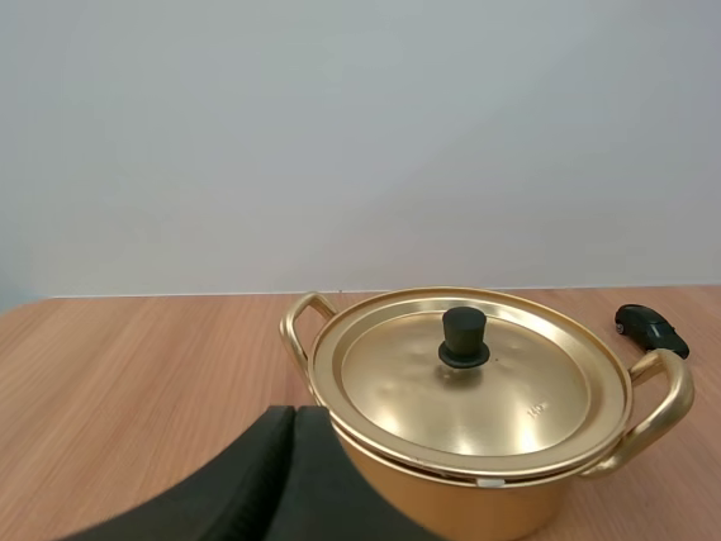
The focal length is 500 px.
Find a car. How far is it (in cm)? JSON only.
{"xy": [651, 330], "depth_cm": 39.3}
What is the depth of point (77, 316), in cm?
47.7
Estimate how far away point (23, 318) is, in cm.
47.5
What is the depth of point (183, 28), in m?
0.389
